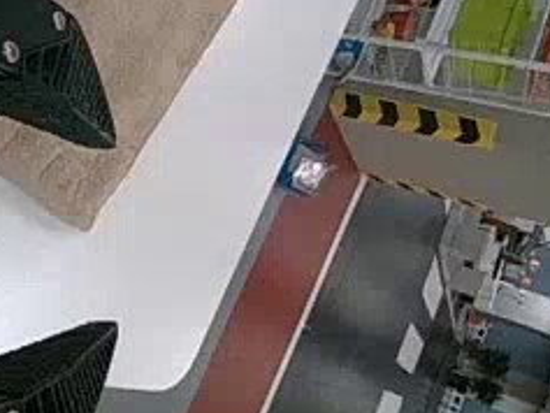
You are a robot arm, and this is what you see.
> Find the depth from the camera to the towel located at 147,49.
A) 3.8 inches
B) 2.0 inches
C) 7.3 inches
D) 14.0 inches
D
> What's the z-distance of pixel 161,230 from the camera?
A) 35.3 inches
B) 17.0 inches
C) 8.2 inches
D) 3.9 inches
B
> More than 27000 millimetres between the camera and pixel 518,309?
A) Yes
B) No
B
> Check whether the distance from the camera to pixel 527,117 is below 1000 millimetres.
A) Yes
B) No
B
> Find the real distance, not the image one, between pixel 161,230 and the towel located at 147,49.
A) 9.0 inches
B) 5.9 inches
B
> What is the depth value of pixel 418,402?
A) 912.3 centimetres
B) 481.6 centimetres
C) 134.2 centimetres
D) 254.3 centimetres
A
